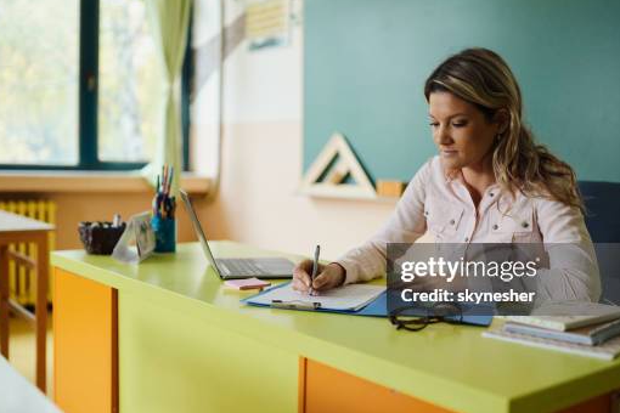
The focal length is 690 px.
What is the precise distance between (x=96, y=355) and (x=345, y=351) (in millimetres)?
995

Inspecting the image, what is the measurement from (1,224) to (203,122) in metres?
2.11

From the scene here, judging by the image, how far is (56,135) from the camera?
4.27 m

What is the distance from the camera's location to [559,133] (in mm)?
2624

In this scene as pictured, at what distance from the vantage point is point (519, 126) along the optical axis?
155cm

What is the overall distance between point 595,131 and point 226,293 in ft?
5.57

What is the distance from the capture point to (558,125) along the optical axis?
8.61 feet

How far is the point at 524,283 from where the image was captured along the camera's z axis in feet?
4.82

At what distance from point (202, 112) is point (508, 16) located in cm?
246

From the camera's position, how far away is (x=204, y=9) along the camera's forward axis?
4566mm

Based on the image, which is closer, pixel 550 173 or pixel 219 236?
pixel 550 173

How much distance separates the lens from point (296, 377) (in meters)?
1.16

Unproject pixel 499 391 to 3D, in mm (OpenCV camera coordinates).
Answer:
(225, 220, 818)

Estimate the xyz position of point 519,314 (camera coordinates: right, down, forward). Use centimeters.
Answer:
(37, 19, 120)

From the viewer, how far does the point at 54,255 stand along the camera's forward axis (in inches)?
76.8

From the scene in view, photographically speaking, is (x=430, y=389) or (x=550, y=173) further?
(x=550, y=173)

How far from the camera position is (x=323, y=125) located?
3.64 m

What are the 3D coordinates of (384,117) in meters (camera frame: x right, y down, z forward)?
(0.36, -0.43, 3.27)

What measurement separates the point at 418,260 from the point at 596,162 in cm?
109

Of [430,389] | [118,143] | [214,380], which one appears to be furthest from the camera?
[118,143]

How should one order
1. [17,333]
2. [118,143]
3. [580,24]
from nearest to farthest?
[580,24], [17,333], [118,143]

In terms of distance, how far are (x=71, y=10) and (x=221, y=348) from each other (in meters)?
3.48

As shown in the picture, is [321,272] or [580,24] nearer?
[321,272]
